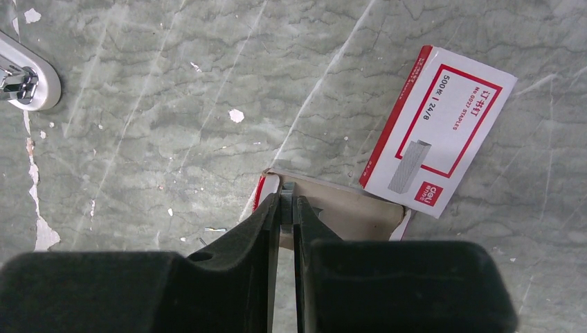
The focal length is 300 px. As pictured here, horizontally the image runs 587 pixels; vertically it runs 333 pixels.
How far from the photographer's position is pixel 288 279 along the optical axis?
174 mm

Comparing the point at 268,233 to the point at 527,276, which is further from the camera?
the point at 527,276

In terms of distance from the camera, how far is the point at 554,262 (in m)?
0.153

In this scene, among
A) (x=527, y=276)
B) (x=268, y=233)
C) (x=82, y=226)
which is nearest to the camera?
(x=268, y=233)

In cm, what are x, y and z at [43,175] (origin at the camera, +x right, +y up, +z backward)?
(-14.8, -0.6, -17.2)

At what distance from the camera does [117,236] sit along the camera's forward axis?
17.8cm

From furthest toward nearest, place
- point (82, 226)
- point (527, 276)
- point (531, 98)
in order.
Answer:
point (82, 226), point (527, 276), point (531, 98)

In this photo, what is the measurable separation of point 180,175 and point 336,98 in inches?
3.63

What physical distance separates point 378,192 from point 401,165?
0.054 ft

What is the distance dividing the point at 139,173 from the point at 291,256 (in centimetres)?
9.6

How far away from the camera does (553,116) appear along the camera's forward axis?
0.440ft

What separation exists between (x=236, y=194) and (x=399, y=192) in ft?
0.274

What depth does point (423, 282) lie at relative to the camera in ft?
0.103

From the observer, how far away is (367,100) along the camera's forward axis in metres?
0.141

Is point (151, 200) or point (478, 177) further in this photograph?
point (151, 200)

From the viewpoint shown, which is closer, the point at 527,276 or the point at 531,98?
the point at 531,98

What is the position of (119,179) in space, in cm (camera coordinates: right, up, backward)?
(-10.0, -0.8, -16.7)

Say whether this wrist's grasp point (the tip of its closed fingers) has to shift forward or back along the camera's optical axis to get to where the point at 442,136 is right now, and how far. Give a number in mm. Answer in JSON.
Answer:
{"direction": "back", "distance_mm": 20}

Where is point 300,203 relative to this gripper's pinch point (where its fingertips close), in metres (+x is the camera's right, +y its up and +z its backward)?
(0.007, 0.002, 0.022)

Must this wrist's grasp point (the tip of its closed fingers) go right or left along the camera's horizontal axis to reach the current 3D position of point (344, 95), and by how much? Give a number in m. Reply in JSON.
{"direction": "right", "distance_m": 0.027}

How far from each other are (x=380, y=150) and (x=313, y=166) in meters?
0.035

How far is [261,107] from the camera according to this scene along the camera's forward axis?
147 millimetres

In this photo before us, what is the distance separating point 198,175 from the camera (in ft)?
0.528

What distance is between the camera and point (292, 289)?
0.576 feet

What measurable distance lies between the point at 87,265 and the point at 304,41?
0.126 meters

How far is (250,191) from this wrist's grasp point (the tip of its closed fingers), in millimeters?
23

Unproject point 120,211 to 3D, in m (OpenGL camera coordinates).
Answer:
(-0.104, -0.027, -0.173)
